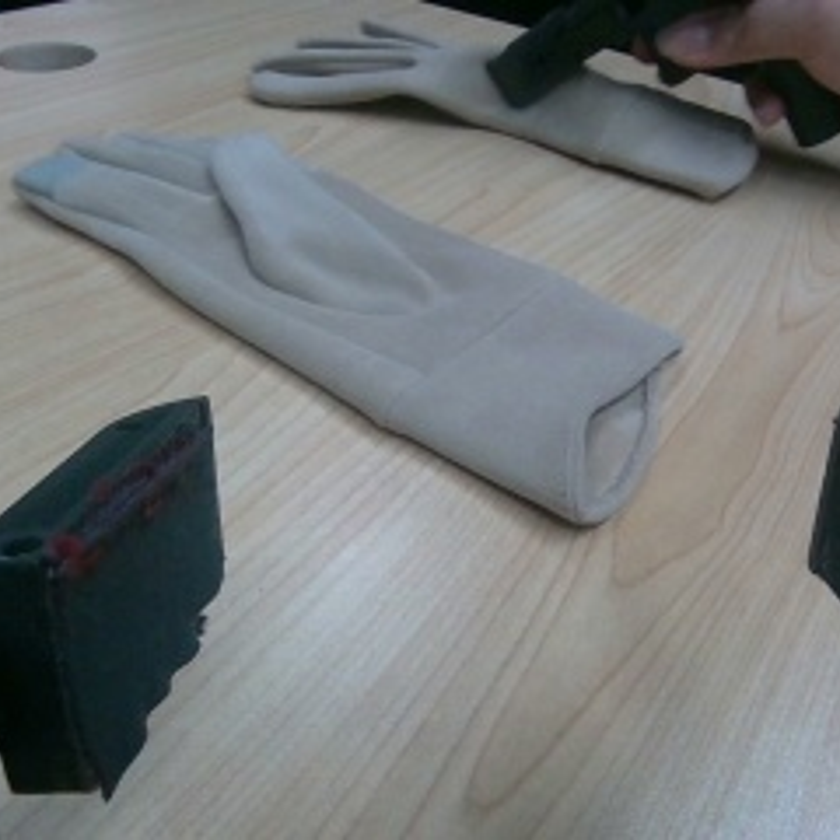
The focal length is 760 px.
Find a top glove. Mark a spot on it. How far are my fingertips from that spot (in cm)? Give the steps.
Where the fingertips would meet: pixel (512, 471), depth ≈ 11.4 cm
Top glove: pixel (614, 124), depth ≈ 33.7 cm
Forward = object depth - fingertip depth = 33.7 - 11.4 = 22.3 cm
Right of the fingertips ≈ 6.4 cm
Down from the fingertips ≈ -13.9 cm
Straight-line distance = √(forward² + right² + down²) = √(22.3² + 6.4² + (-13.9)²) = 27.0 cm
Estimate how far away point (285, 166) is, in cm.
27.4
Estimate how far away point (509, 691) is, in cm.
14.7
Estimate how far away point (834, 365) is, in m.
0.236
